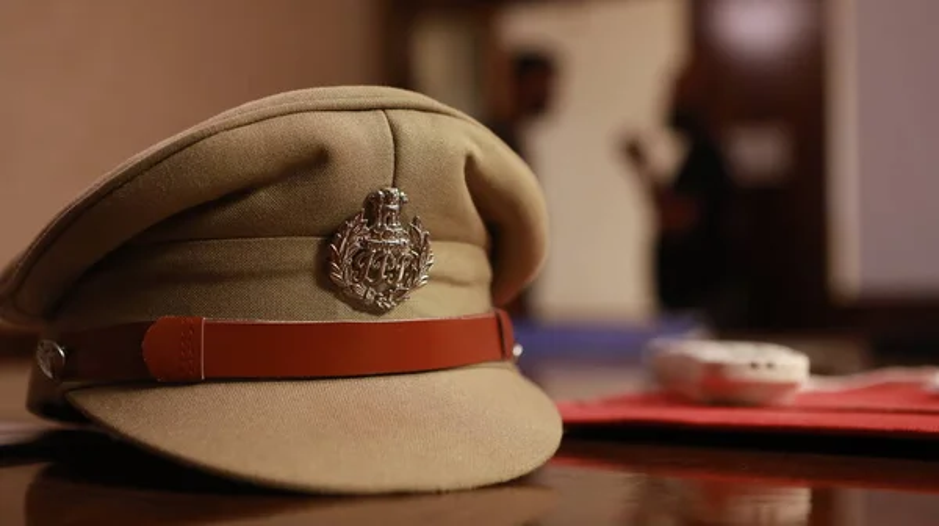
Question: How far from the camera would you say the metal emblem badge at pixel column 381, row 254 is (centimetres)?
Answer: Roughly 69.5 cm.

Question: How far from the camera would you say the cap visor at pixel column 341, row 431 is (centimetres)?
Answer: Roughly 64.8 cm.

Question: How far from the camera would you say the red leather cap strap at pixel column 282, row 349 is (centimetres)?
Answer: Roughly 67.2 cm.

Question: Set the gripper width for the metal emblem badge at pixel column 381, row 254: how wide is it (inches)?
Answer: Just about 1.6 in.

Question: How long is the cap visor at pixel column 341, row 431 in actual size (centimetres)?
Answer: Roughly 18.4 cm at its longest.

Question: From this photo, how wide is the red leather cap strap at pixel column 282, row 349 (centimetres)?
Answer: I'd estimate 2.1 cm.

